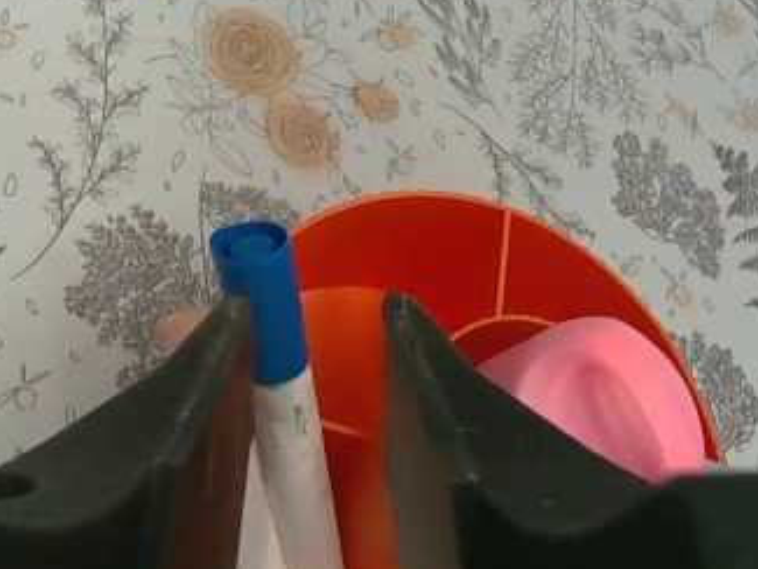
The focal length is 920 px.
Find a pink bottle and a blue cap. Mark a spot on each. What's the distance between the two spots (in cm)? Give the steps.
Pink bottle: at (591, 376), depth ~ 16.7 cm
Blue cap: at (255, 250), depth ~ 17.5 cm
Difference in the image plane ~ 6.6 cm
Depth difference = 17.5 - 16.7 = 0.8 cm
Straight-line distance = sqrt(difference in the image plane**2 + depth difference**2) = sqrt(6.6**2 + 0.8**2) = 6.6 cm
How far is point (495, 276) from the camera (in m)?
0.250
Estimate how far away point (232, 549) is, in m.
0.113
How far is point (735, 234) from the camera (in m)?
0.418
